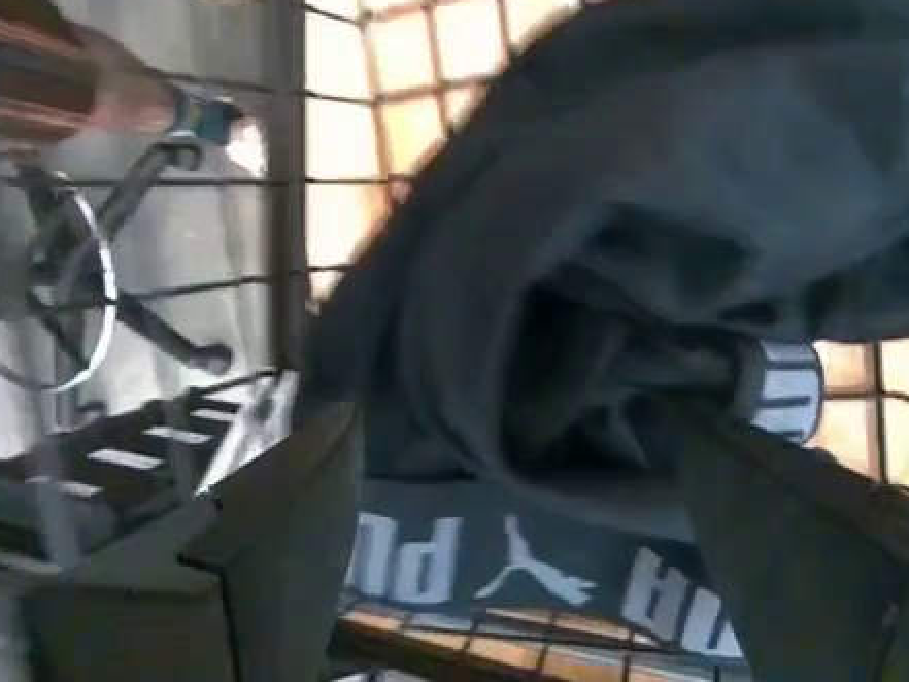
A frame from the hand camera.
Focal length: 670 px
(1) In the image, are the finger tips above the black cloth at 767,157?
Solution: no
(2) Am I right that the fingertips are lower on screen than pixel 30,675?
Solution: no
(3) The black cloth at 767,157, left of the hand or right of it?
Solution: right
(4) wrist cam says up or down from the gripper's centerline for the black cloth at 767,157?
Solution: up
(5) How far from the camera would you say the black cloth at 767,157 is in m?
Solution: about 0.137m
